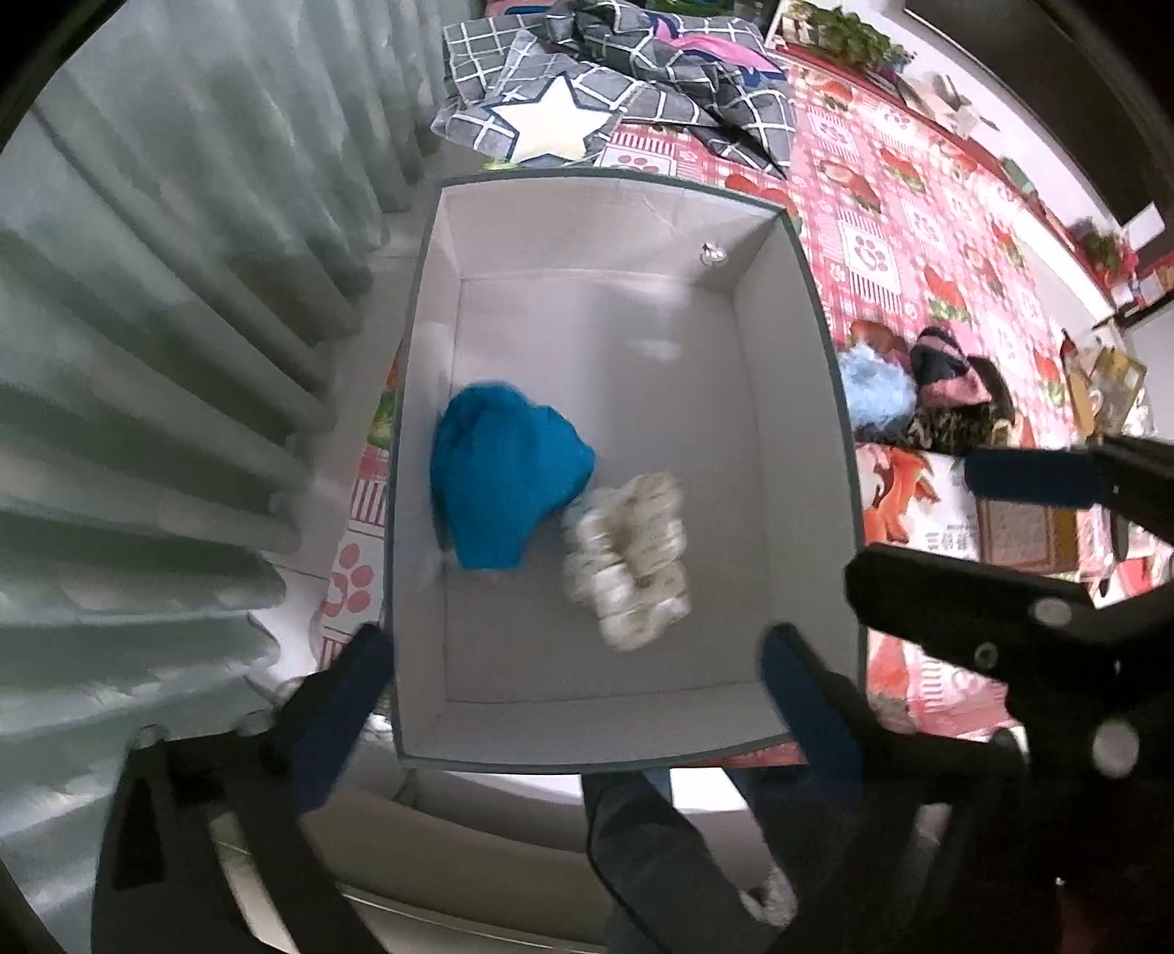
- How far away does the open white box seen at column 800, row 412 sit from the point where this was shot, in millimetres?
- The open white box seen at column 800, row 412 sits about 222 mm away.
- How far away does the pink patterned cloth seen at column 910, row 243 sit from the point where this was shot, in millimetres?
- The pink patterned cloth seen at column 910, row 243 sits about 342 mm away.
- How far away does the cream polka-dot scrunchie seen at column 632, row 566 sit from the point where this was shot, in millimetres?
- The cream polka-dot scrunchie seen at column 632, row 566 sits about 225 mm away.
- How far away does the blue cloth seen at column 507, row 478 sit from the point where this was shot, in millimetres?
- The blue cloth seen at column 507, row 478 sits about 215 mm away.
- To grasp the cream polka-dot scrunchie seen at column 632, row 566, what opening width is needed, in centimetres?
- 6 cm wide.
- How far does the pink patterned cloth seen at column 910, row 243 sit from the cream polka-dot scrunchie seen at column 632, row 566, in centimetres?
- Roughly 49 cm.
